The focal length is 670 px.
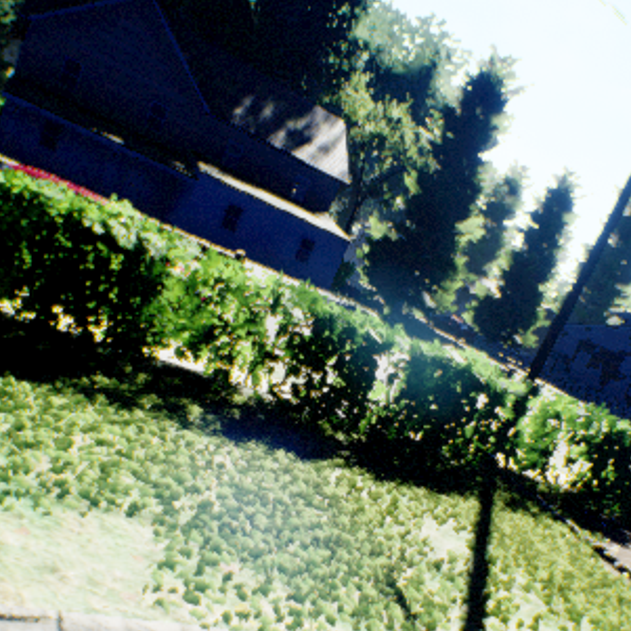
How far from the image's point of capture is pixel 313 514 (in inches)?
253

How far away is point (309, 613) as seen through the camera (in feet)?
15.4

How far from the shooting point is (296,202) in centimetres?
4655

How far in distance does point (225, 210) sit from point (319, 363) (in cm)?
3192

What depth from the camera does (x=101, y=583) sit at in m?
4.11

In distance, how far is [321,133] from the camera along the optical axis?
49741mm

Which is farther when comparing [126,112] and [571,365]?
[571,365]

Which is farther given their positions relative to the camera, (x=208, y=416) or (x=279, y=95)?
(x=279, y=95)

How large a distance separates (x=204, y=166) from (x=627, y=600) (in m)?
36.6

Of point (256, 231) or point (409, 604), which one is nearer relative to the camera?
point (409, 604)

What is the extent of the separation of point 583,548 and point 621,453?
138 inches

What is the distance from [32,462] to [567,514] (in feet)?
29.9

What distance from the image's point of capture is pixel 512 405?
13290 millimetres

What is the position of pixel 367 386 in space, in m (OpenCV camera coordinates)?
(0.79, 1.10, 9.89)

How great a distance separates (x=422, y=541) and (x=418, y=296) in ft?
116

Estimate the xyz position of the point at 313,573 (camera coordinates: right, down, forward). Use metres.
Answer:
(-0.01, 2.14, 5.27)

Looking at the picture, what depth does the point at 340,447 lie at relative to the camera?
366 inches

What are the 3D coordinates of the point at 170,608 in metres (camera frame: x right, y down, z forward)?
(-0.93, 1.90, 4.13)

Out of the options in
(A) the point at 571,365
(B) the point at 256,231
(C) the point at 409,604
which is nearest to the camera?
(C) the point at 409,604

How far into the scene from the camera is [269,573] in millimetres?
5089

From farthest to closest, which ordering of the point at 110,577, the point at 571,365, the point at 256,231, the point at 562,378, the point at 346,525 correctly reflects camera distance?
1. the point at 571,365
2. the point at 562,378
3. the point at 256,231
4. the point at 346,525
5. the point at 110,577

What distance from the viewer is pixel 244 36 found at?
53213 mm

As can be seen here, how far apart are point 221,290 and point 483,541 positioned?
4606 mm
